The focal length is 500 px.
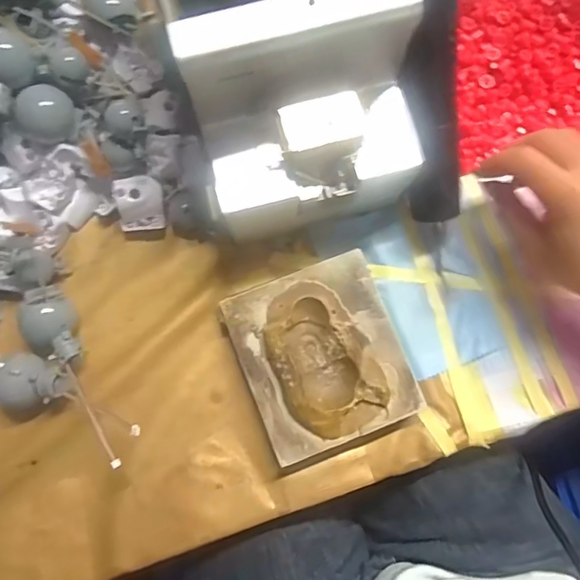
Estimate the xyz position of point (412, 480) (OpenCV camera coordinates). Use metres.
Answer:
(0.095, 0.147, 0.389)

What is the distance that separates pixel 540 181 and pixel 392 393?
0.157 metres

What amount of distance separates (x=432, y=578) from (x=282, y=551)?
121mm

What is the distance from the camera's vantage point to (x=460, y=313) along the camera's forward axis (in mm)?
363

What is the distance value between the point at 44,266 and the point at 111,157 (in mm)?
88

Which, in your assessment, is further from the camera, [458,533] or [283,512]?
[458,533]

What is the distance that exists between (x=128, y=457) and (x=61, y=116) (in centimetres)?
23.3

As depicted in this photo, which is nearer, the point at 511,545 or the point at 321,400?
the point at 321,400

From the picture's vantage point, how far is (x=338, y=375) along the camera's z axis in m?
0.338

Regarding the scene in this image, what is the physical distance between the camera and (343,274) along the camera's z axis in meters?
0.341

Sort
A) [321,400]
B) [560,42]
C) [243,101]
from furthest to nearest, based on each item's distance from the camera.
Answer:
[560,42] → [321,400] → [243,101]

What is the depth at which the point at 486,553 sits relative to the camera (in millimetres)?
385

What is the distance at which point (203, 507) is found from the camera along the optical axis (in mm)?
339

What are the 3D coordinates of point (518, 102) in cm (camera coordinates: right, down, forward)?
(17.5, -14.3, 38.4)

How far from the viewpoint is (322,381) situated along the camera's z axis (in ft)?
1.102

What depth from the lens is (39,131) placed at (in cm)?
33.3

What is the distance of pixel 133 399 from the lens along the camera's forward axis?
13.57 inches

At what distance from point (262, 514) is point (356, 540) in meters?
0.137

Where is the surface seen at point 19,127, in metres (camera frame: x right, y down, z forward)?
(-0.178, -0.107, 0.332)

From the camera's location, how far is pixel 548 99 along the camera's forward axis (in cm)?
37.9

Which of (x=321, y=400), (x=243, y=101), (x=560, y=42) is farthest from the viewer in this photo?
(x=560, y=42)

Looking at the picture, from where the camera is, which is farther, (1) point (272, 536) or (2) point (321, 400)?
(1) point (272, 536)

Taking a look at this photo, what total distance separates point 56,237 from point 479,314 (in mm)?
308
